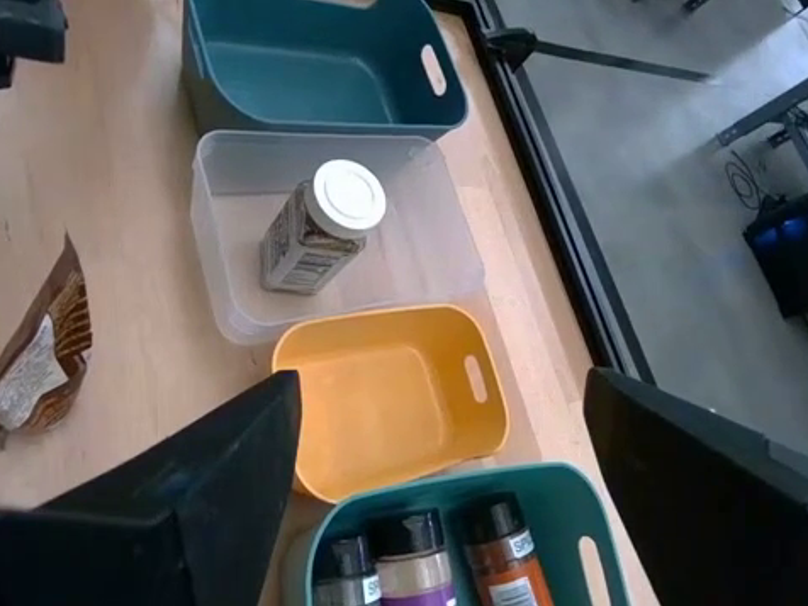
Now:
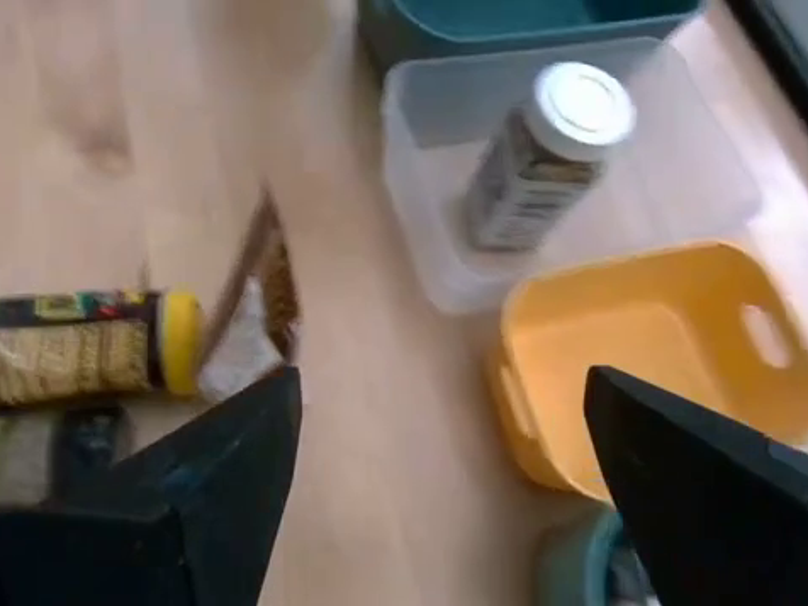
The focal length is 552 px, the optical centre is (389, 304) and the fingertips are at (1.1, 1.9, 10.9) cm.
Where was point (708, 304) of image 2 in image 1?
[442, 351]
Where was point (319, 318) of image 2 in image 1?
[113, 340]
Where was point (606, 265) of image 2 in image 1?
[365, 315]
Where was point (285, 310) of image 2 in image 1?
[78, 340]
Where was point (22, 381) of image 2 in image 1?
out of view
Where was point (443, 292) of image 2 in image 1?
[229, 327]
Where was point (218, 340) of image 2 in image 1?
[9, 366]
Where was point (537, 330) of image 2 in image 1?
[306, 363]
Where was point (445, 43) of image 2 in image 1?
[251, 120]
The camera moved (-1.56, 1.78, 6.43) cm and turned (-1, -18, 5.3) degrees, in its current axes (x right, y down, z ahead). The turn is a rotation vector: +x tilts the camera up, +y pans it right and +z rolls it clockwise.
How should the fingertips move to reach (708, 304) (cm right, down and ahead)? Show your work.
Same point in image 1: (442, 351)
Lens distortion: small
Without the rotation = (442, 351) rotated by (1, 18, -5.3) degrees = (633, 331)
Shift in x = 633 - 708 = -75 px
Pixels from centre = 633 - 389 = 244 px
Depth = (focal length × move right - pixels from centre × move ahead) / shift = (552 × (-1.56) - 244 × 6.43) / (-75) = (-861.12 - 1568.92) / (-75) = -2430.04 / (-75) = 32.4 cm
Right of the camera ≈ 18.9 cm
Down from the camera ≈ 0.0 cm
Offset = (right, down, depth) - fingertips = (18.9, 0.0, 32.4) - (1.1, 1.9, 10.9) = (17.8, -1.9, 21.5) cm
Is that point where the fingertips would close? no
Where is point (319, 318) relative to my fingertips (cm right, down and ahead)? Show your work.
Same point in image 1: (113, 340)
Lens distortion: small
Without the rotation = (113, 340) rotated by (1, 18, -5.3) degrees = (309, 343)
Shift in y = 343 - 318 = 25 px
Pixels from centre = 343 - 304 = 39 px
Depth = (focal length × move down - pixels from centre × move ahead) / shift = (552 × 1.78 - 39 × 6.43) / 25 = (982.56 - 250.77) / 25 = 731.79 / 25 = 29.3 cm
Right of the camera = (x - centre x) × depth / focal length = (319 - 389) × 29.3 / 552 = -3.7 cm
Down from the camera = (y - centre y) × depth / focal length = (318 - 304) × 29.3 / 552 = 0.7 cm
Offset = (right, down, depth) - fingertips = (-3.7, 0.7, 29.3) - (1.1, 1.9, 10.9) = (-4.8, -1.2, 18.4) cm
Is that point where the fingertips would close? no
